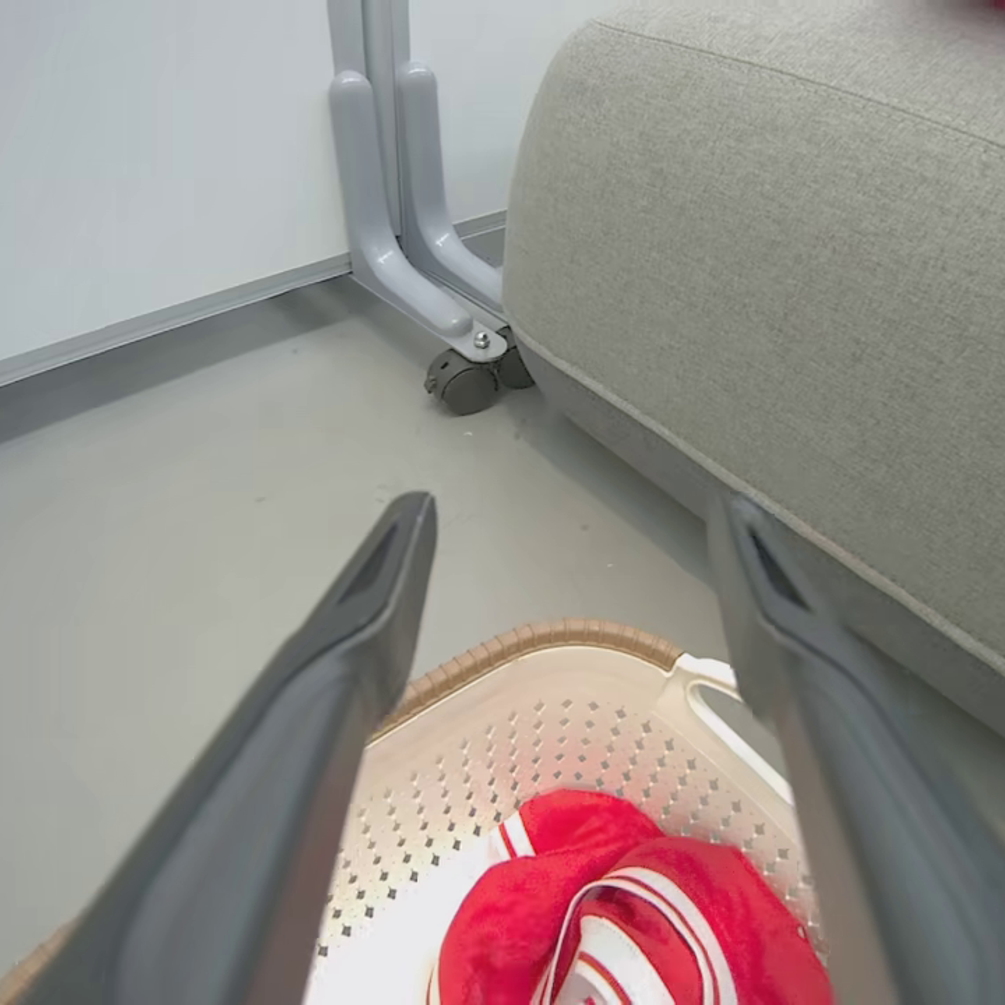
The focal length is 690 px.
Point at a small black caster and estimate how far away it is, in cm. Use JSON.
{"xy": [461, 381], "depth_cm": 60.6}
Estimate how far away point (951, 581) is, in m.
0.344
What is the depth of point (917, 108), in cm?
30.3
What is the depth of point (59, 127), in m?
0.450
